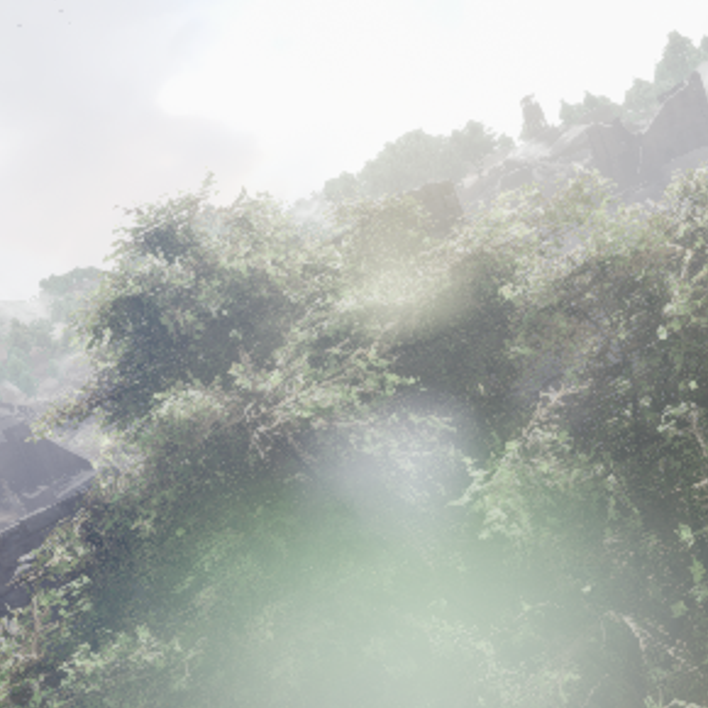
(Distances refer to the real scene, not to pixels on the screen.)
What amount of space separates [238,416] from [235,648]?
1142mm

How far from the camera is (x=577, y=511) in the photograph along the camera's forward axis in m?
4.70

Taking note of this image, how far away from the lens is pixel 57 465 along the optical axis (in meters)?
54.9

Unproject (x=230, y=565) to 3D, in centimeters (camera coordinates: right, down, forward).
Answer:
(-61, 108, 398)

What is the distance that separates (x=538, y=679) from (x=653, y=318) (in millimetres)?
2926

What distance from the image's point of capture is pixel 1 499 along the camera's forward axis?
53491mm

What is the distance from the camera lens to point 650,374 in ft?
16.1

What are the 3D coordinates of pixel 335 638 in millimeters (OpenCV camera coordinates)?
(-81, 1377, 3754)

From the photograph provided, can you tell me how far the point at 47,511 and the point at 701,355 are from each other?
54.3ft

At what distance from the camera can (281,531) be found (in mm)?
4127

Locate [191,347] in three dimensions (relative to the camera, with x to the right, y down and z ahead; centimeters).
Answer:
(-144, -4, 713)

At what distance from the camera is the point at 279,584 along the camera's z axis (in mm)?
3688

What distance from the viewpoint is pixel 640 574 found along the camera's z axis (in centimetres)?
475

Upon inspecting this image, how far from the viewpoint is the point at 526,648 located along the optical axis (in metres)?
4.33

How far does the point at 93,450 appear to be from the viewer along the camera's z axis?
63.8 metres
